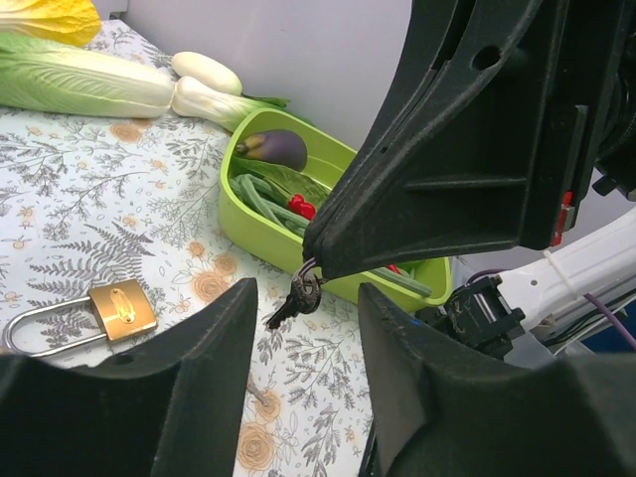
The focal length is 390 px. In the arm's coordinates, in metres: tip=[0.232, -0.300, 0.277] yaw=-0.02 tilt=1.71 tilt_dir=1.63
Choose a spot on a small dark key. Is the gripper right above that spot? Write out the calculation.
Small dark key: at (296, 296)
Going straight down, the gripper lands at: (306, 289)
Offset right in the image ≈ -0.011 m
Offset up in the image ≈ -0.019 m
Image right, in the arm's axes = (cos(yaw), sin(yaw)) = (cos(-0.02), sin(-0.02)) = (1.000, -0.020)
Image up, in the arm's axes = (-sin(yaw), cos(yaw)) = (0.020, 1.000)
Move = offset right × image right + offset up × image up = -0.011 × (1.000, -0.020) + (-0.019) × (0.020, 1.000) = (-0.011, -0.019) m
Goal = tip + move = (0.232, -0.300) + (-0.011, -0.019) = (0.221, -0.319) m
Distance to move = √((-0.011)² + (-0.019)²) = 0.022 m
Lined up (within 0.02 m)? 0.022 ≥ 0.02, so no
